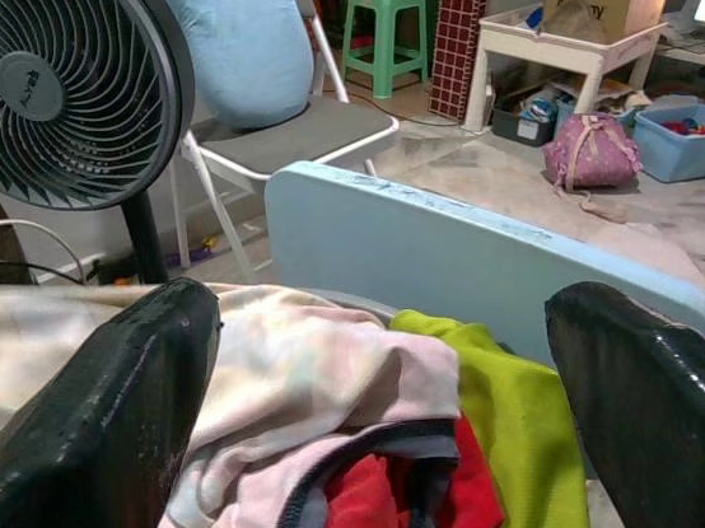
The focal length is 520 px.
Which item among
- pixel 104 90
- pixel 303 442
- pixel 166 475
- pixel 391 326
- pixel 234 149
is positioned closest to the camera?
pixel 166 475

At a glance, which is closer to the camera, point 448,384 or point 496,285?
point 448,384

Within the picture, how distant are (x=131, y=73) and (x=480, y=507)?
0.469 m

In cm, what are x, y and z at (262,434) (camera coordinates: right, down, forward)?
(-4.3, 8.1, 24.2)

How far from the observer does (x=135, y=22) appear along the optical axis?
46.2cm

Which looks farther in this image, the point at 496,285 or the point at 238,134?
the point at 238,134

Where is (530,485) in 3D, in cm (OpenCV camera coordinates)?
(9.4, 11.7, 27.1)

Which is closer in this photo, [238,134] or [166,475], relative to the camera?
[166,475]

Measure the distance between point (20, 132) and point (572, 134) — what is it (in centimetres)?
156.7

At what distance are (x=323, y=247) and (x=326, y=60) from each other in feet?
2.896

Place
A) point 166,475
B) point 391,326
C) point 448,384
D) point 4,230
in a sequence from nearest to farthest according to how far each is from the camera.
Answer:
point 166,475
point 448,384
point 391,326
point 4,230

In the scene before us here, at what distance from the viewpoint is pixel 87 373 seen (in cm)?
6.5

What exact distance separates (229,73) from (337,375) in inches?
36.56

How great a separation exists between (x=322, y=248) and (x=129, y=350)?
16.51 inches

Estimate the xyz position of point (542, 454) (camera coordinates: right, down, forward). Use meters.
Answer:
(0.105, 0.105, 0.283)

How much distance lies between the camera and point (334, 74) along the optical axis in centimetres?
123.7

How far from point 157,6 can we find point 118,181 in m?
0.179

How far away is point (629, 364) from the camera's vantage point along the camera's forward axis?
7.6 cm

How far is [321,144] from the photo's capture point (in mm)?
1032

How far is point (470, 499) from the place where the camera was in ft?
0.860

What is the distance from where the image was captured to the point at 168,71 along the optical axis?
19.26 inches

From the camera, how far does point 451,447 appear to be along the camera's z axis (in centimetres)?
26.3

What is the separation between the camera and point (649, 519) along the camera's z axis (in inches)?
2.92
